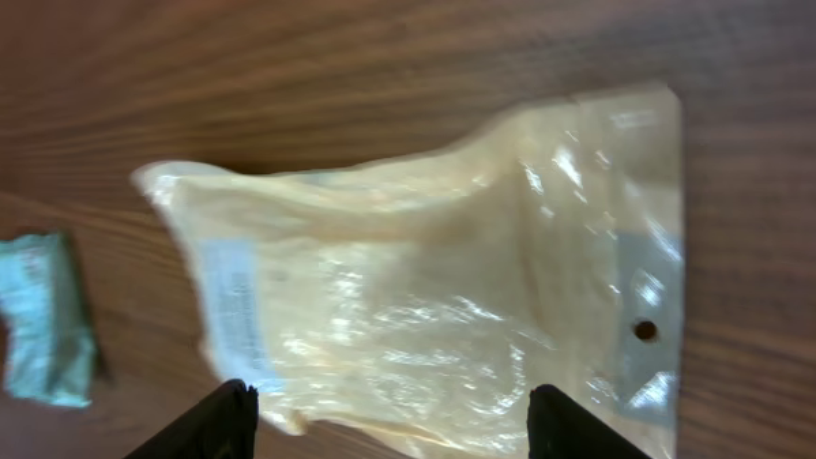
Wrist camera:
**Question:** Left or right of the gripper: the green packet @ (22, 267)?
**Answer:** Left

**Question:** Determine the axial distance between the fingertips and the green packet @ (22, 267). Give it in centimetres.
**Answer:** 18.7 cm

